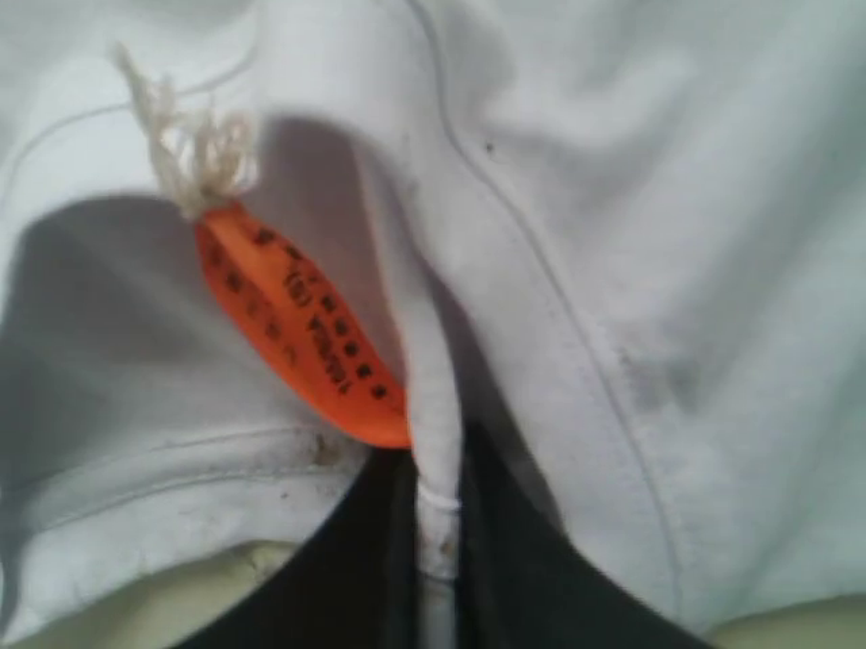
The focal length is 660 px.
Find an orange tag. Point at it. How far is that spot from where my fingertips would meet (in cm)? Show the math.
Where the fingertips would meet: at (439, 471), depth ~ 12.0 cm
Orange tag: at (275, 294), depth ~ 9.9 cm
Ahead = object depth - fingertip depth = 9.9 - 12.0 = -2.1 cm
Right of the fingertips ~ -2.5 cm
Down from the fingertips ~ -3.2 cm
Straight-line distance = sqrt(ahead**2 + right**2 + down**2) = sqrt((-2.1)**2 + (-2.5)**2 + (-3.2)**2) = 4.6 cm
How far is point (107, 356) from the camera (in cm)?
11.8
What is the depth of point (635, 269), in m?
0.110
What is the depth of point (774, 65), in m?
0.105
